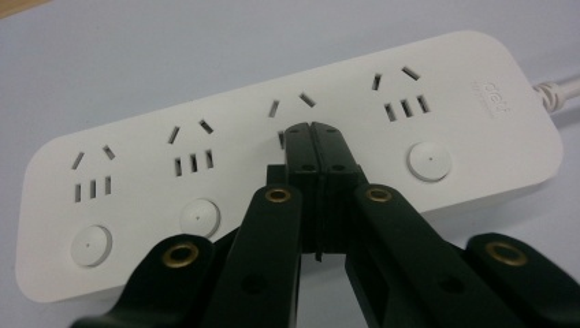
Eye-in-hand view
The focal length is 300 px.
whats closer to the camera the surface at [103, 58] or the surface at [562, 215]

the surface at [562, 215]

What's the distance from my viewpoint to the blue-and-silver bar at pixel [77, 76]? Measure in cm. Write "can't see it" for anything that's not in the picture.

can't see it

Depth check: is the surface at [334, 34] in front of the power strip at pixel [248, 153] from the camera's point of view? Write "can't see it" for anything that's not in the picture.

no

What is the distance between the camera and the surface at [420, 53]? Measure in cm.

about 11.9 cm

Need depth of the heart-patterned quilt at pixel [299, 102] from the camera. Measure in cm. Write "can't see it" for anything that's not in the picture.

can't see it

